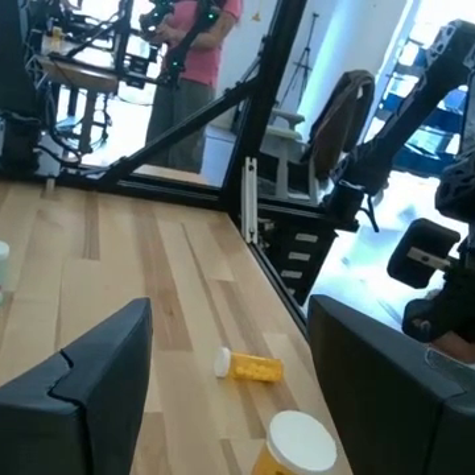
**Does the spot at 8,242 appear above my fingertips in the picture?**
Yes.

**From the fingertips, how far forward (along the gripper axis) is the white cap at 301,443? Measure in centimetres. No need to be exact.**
About 12 cm.

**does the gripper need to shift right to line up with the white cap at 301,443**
Yes.

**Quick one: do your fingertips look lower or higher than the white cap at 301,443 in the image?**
Higher.

